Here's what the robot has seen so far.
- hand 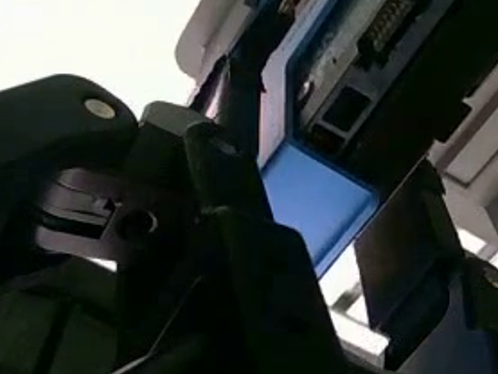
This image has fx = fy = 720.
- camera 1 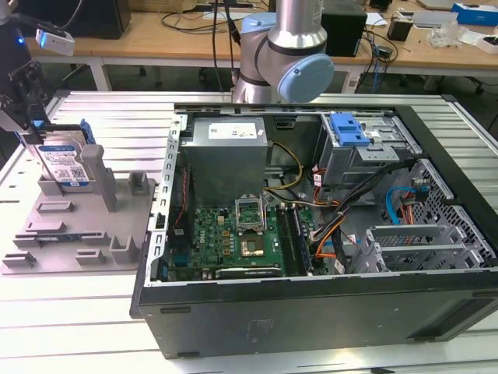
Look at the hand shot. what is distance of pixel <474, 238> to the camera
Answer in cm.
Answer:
32.7 centimeters
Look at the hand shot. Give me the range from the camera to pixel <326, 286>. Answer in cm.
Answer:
34.8 centimeters
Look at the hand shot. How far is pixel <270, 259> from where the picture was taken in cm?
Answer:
8.8 centimeters
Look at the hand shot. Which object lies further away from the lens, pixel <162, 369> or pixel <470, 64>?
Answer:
pixel <470, 64>
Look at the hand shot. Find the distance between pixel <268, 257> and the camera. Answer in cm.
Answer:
8.8 centimeters
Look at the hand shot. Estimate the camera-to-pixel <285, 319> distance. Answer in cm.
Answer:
8.0 centimeters
